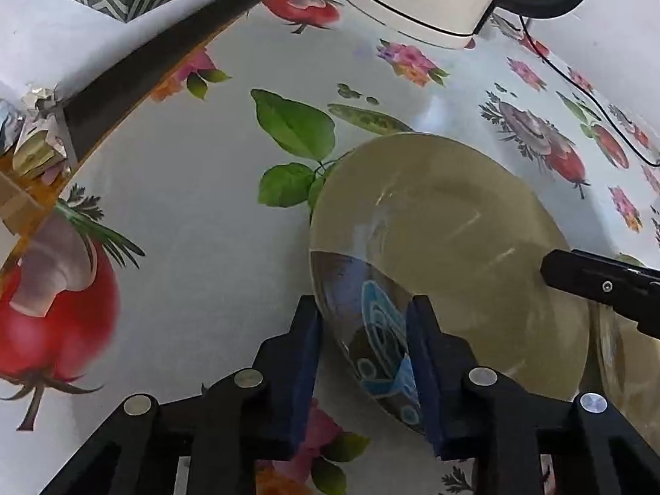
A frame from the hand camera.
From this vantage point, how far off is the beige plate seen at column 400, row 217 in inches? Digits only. 6.2
